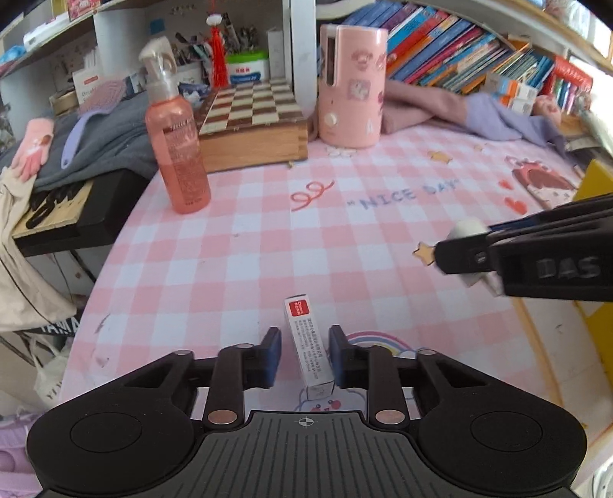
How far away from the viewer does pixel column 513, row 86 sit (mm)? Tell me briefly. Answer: About 408 mm.
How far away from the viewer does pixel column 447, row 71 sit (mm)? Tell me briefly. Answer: About 464 mm.
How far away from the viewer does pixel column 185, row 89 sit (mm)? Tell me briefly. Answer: About 501 mm.
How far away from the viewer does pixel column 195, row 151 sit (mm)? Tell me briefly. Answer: About 228 mm.
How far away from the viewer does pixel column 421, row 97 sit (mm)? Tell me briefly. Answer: About 395 mm.
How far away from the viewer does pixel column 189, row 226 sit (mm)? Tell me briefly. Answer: About 251 mm.
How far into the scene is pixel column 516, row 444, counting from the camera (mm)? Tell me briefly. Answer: That's 41 mm.
